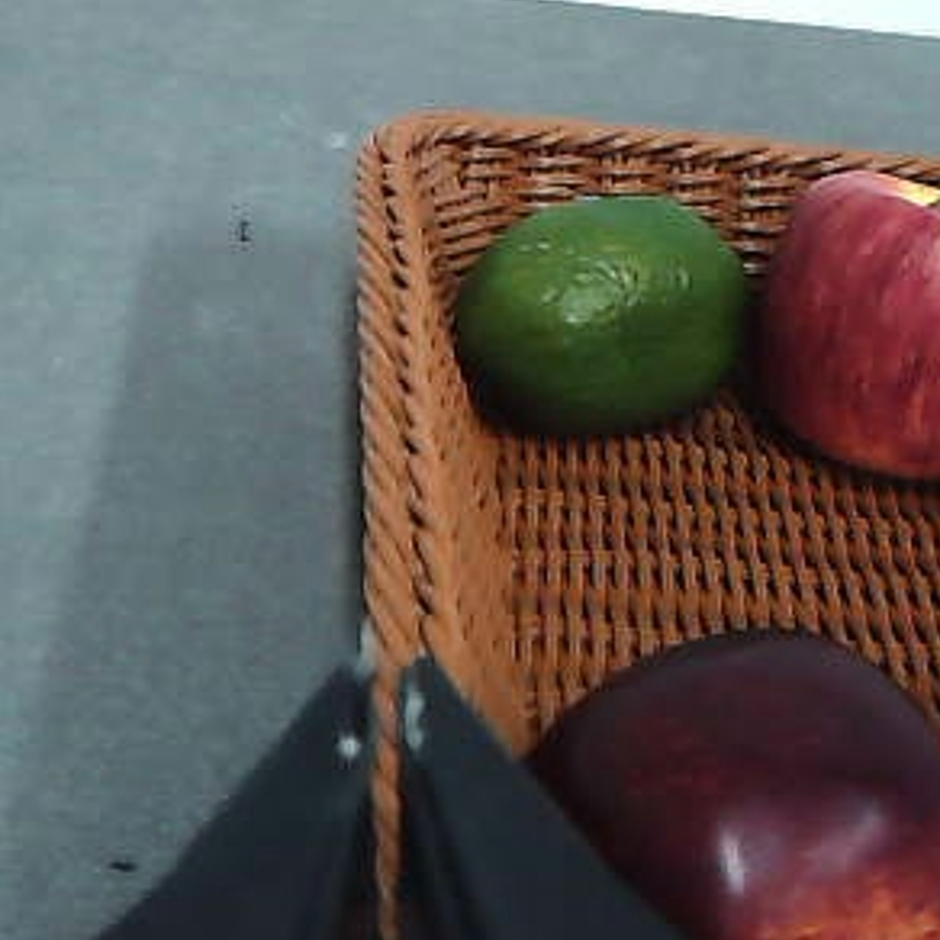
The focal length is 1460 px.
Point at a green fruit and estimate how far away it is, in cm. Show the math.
Pixel: (603, 307)
Opposite edges: (601, 197), (601, 432)
Apparent size = 432 − 197 = 235 px
Real size ≈ 5.7 cm
Distance = focal length × real size / apparent size = 1460 × 5.7 / 235 = 35.4 cm
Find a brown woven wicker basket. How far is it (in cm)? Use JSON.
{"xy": [539, 564], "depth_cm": 32.5}
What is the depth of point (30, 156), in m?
0.505
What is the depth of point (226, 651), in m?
0.305
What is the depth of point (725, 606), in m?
0.320
